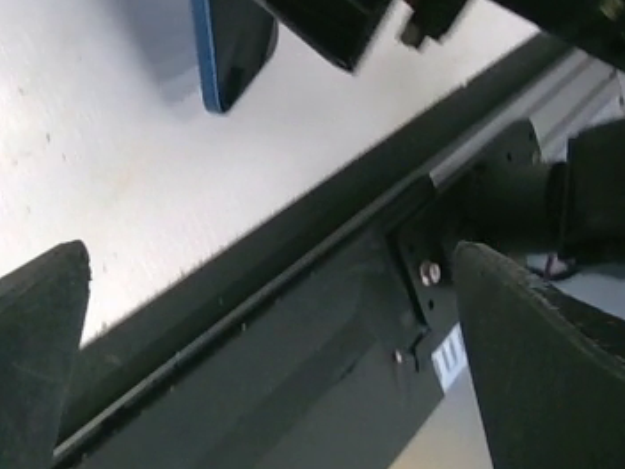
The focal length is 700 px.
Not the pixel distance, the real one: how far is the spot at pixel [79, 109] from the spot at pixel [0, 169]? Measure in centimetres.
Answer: approximately 4 cm
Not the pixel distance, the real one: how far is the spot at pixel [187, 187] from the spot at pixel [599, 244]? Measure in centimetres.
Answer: approximately 23 cm
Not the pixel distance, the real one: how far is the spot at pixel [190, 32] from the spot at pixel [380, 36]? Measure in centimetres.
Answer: approximately 15 cm
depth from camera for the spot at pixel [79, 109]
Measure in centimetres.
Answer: approximately 29 cm
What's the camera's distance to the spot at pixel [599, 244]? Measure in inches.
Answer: approximately 16 in
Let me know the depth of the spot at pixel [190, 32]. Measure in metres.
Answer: approximately 0.33 m
